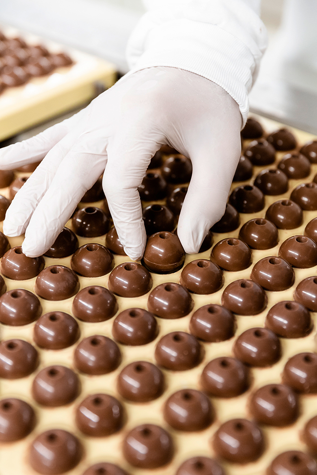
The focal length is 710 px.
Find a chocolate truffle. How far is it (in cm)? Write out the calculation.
Location: (239, 441)
Endpoints: (213, 438), (264, 444)
Size in the image = √((264 - 213)² + (444 - 438)²) = 51 px
Physical size ≈ 2.6 cm
Depth = focal length × physical size / size in the image = 710 × 2.6 / 51 = 36.2 cm
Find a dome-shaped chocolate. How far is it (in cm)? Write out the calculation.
Location: (258, 348)
Endpoints: (234, 345), (280, 349)
Size in the image = √((280 - 234)² + (349 - 345)²) = 46 px
Physical size ≈ 2.6 cm
Depth = focal length × physical size / size in the image = 710 × 2.6 / 46 = 40.1 cm
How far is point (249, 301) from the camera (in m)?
0.422
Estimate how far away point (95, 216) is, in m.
0.493
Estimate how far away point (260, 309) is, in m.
0.427
